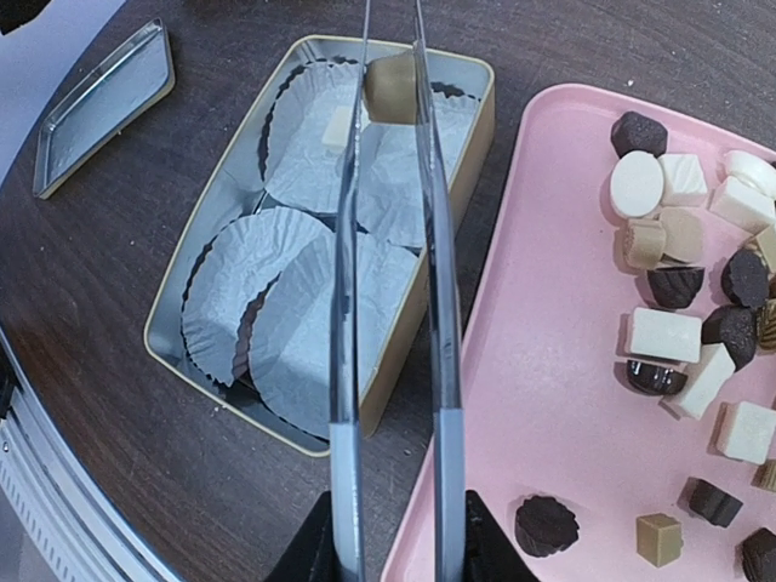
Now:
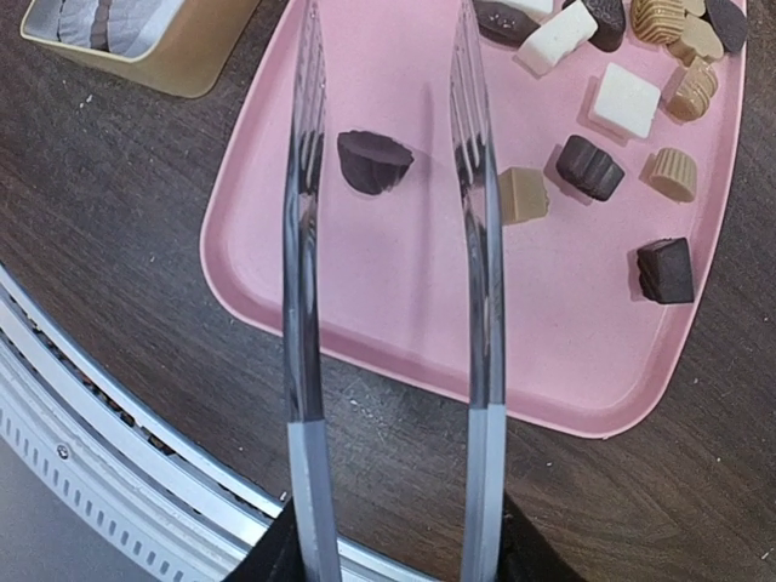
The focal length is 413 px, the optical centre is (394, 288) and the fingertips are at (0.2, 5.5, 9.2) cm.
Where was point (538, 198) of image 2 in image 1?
[676, 547]
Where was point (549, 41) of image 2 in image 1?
[696, 401]
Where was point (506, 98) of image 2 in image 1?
[650, 441]
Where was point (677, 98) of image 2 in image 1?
out of view
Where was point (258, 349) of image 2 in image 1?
out of view
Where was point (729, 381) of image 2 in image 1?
out of view
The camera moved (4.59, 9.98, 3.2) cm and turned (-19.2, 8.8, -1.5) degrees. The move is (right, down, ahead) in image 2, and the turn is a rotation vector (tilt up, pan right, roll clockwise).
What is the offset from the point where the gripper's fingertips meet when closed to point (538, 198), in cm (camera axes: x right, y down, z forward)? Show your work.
In image 1: (676, 547)
Lens distortion: too large to triangulate
Depth by eye ≈ 14.4 cm
Right of the camera ≈ 5.4 cm
Down from the camera ≈ -3.3 cm
From the fingertips = (right, down, depth) - fingertips = (5.4, -3.3, 14.4) - (0.2, 5.5, 9.2) = (5.2, -8.8, 5.2) cm
Would the fingertips close on that exact spot? no
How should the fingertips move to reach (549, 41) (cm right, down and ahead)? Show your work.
In image 1: (696, 401)
Lens distortion: too large to triangulate
Depth by eye ≈ 13.9 cm
Right of the camera ≈ 6.3 cm
Down from the camera ≈ -10.0 cm
From the fingertips = (right, down, depth) - fingertips = (6.3, -10.0, 13.9) - (0.2, 5.5, 9.2) = (6.1, -15.5, 4.7) cm
Would the fingertips close on that exact spot? no
